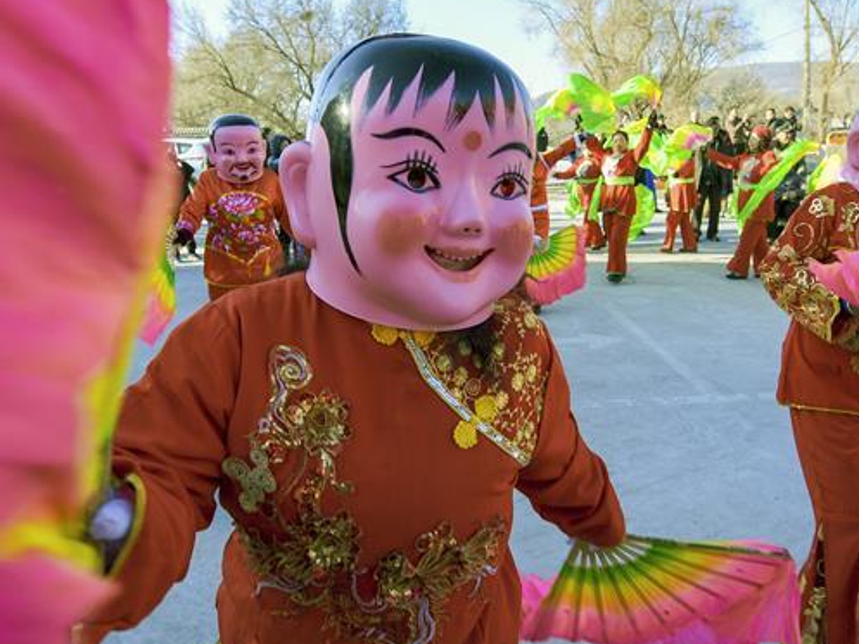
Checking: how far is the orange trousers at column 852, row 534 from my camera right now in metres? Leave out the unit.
2.43
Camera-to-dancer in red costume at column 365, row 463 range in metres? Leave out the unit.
1.27
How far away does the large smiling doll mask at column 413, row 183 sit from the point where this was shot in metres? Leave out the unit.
1.28
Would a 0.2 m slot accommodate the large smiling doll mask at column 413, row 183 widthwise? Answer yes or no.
no
